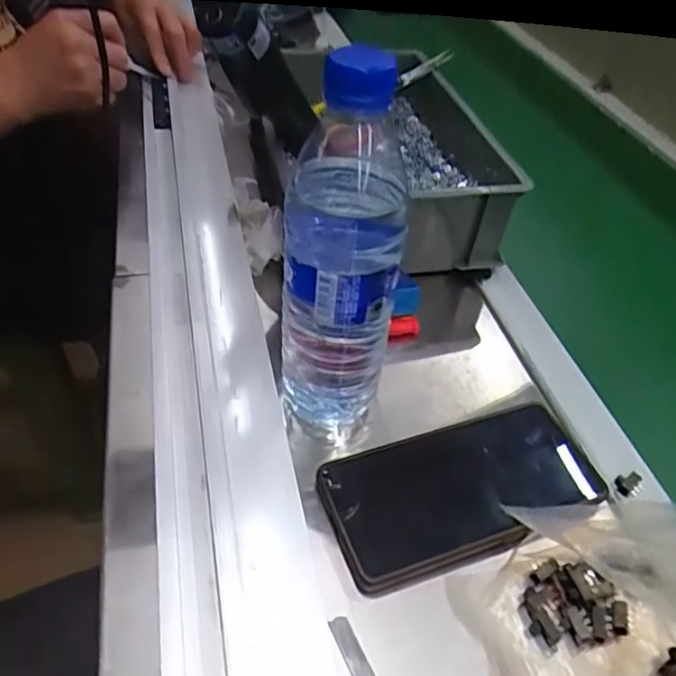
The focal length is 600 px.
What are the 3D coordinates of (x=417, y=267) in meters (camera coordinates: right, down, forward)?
(0.069, -0.061, 0.519)

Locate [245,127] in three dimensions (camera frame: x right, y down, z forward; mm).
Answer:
(-110, -250, 711)

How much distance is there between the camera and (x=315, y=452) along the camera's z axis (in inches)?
15.63

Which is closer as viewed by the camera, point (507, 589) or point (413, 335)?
point (507, 589)

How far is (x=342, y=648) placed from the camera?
0.301 m

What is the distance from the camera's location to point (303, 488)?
1.325 feet

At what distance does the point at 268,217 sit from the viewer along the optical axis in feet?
1.735

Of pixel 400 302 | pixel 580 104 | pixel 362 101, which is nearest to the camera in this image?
pixel 362 101

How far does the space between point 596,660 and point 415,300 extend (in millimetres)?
258

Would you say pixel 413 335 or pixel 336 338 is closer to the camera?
pixel 336 338

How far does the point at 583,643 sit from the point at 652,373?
392mm

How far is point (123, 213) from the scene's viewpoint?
2.025 ft

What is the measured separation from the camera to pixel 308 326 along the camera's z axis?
1.129ft

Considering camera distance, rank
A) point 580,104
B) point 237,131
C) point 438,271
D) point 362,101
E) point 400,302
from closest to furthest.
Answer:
1. point 362,101
2. point 400,302
3. point 438,271
4. point 237,131
5. point 580,104

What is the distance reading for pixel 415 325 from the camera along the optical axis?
1.542ft

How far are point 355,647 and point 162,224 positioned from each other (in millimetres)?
719

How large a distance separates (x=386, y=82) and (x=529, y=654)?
29.2 cm

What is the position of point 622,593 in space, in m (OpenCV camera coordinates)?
(0.154, 0.139, 0.325)

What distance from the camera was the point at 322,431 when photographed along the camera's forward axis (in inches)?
15.61

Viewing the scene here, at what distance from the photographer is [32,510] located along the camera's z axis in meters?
1.111

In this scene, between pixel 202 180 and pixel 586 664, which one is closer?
pixel 586 664

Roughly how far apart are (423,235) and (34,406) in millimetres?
1104

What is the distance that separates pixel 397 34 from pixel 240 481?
59.9 cm
